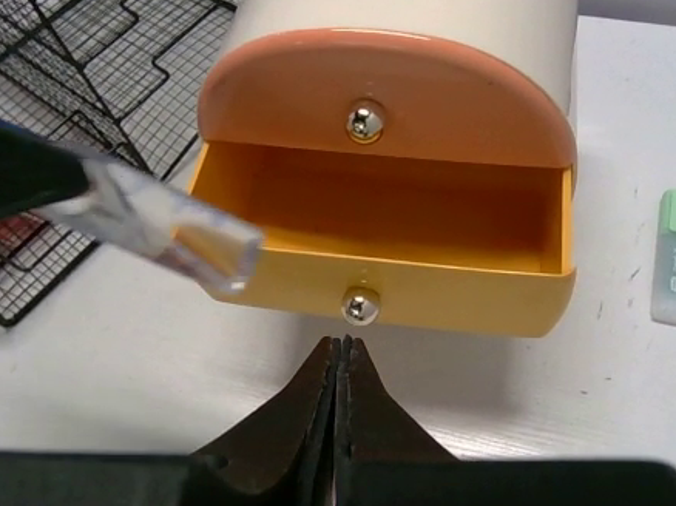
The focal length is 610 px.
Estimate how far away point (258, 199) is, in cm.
42.9
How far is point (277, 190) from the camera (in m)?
0.43
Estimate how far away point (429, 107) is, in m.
0.30
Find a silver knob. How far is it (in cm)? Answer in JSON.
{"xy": [365, 122], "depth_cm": 30.9}
